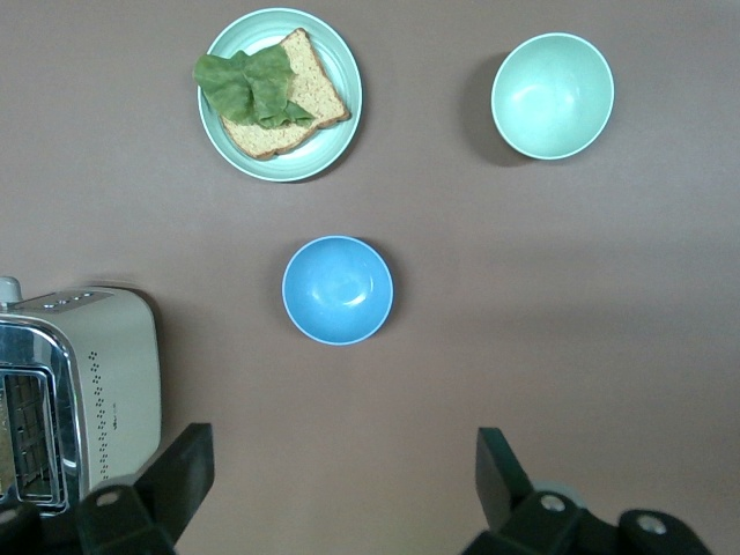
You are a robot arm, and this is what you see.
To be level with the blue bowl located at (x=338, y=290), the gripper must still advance 43 centimeters.
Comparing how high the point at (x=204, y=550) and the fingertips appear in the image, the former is lower.
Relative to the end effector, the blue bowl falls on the left.
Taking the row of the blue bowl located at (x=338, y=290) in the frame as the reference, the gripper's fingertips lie below it.
